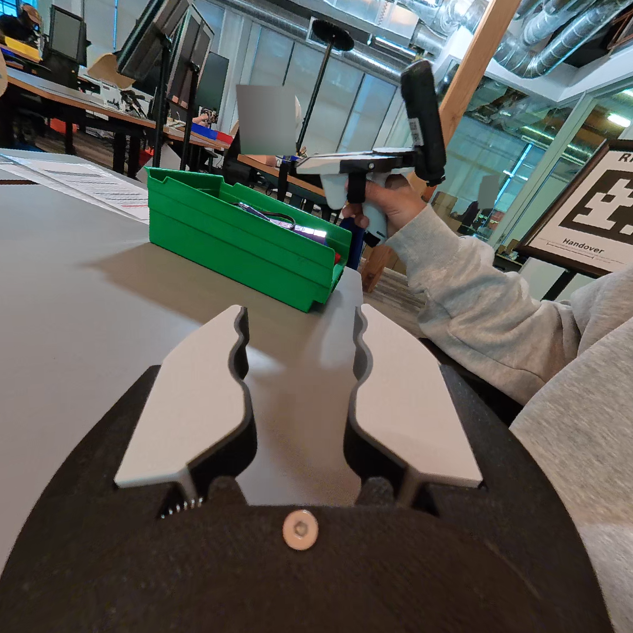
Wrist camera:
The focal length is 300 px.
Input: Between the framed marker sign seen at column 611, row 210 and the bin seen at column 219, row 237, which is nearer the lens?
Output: The bin.
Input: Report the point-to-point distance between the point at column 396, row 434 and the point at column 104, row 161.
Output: 507 centimetres.
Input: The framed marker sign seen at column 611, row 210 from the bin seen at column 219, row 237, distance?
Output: 86 centimetres.
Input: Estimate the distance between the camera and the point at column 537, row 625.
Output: 4 centimetres.
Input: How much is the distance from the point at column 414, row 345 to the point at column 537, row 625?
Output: 7 centimetres.
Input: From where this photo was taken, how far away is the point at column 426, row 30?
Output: 415 centimetres.
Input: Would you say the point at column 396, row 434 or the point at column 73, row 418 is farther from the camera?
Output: The point at column 73, row 418.
